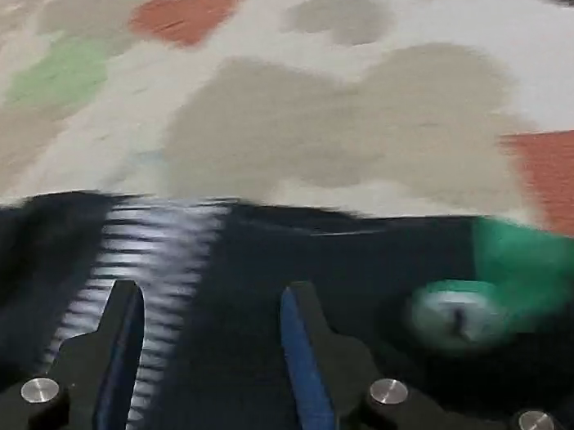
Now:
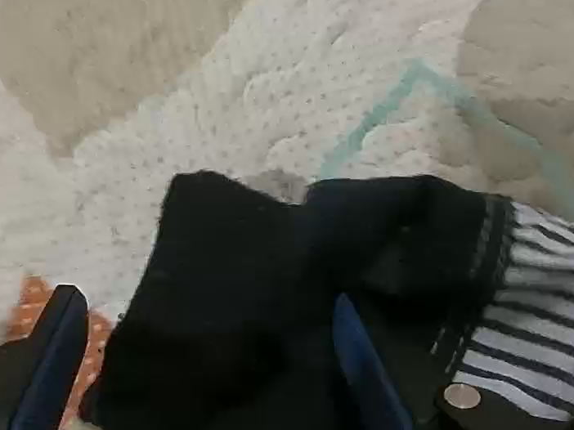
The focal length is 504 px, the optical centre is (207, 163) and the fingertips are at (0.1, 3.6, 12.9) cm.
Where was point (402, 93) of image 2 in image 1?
[125, 167]
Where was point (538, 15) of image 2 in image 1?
[226, 103]
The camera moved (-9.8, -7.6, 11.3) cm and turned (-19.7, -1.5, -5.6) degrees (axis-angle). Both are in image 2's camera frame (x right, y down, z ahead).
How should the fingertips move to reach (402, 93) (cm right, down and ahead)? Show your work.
Same point in image 1: (125, 167)
Lens distortion: significant, but it mostly cancels in the depth
Without the rotation = (125, 167) rotated by (19.7, 1.5, 5.6) degrees = (143, -20)
Disparity in x = 143 − 402 = -259 px
Pixels from centre = 143 − 207 = -64 px
Depth = (focal length × move right − pixels from centre × move ahead) / disparity = (504 × (-9.8) − (-64) × 11.3) / (-259) = (-4939.2 − (-723.2)) / (-259) = -4216 / (-259) = 16.3 cm
Right of the camera ≈ 6.7 cm
Down from the camera ≈ -2.4 cm
From the fingertips = (right, down, depth) − fingertips = (6.7, -2.4, 16.3) − (0.1, 3.6, 12.9) = (6.6, -6.0, 3.4) cm
Would the fingertips close on that exact spot? no
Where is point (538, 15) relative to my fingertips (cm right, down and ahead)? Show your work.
Same point in image 1: (226, 103)
Lens distortion: too large to triangulate
Estimated depth ≈ 15.4 cm
Right of the camera ≈ 12.5 cm
Down from the camera ≈ -5.6 cm
From the fingertips = (right, down, depth) − fingertips = (12.5, -5.6, 15.4) − (0.1, 3.6, 12.9) = (12.4, -9.2, 2.5) cm
Would the fingertips close on that exact spot? no
